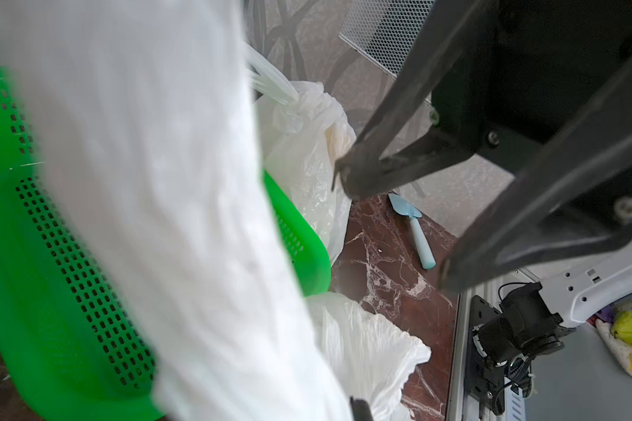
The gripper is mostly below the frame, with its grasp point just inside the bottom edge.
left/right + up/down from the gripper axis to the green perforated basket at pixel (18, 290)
0.253 m left; 0.042 m down
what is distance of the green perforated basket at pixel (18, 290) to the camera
0.228 m
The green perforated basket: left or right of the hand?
left
